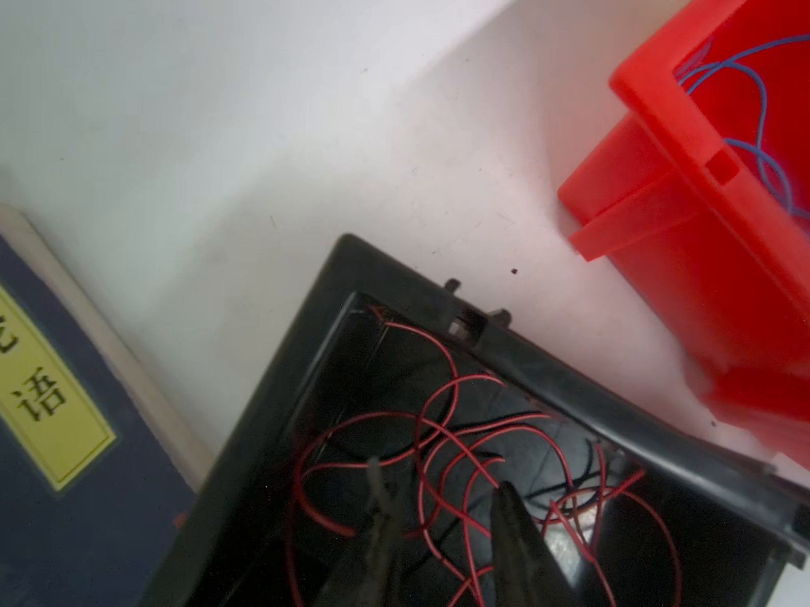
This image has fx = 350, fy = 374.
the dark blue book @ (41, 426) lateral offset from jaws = Left 15.6cm.
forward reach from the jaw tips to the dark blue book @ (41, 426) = 3.6cm.
